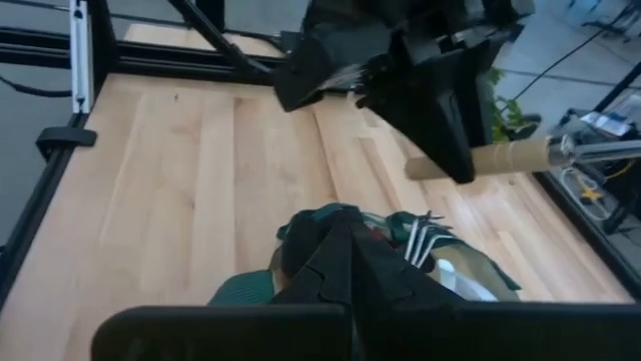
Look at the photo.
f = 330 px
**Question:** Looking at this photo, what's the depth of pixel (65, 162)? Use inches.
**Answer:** about 15.3 inches

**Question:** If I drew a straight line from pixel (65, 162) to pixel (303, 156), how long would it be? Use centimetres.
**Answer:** about 30.0 centimetres

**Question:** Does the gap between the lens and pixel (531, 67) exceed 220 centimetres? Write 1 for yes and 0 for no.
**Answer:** 1

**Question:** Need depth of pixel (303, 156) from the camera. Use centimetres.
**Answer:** about 48.6 centimetres

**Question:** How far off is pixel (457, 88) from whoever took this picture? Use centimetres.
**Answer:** about 19.5 centimetres

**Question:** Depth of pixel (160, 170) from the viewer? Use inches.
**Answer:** about 16.2 inches

